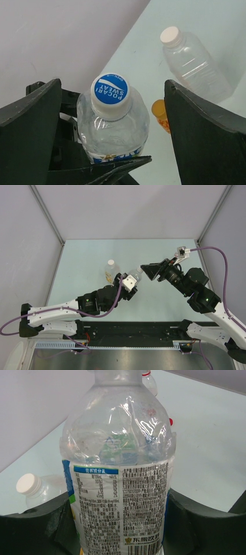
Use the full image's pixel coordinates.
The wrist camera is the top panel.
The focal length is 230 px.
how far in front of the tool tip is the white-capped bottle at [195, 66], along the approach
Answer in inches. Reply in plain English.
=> 7.2 in or so.
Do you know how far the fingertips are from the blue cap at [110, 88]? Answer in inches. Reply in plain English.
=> Estimated at 1.2 in.
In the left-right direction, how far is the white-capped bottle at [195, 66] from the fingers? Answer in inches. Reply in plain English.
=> 6.3 in to the right.
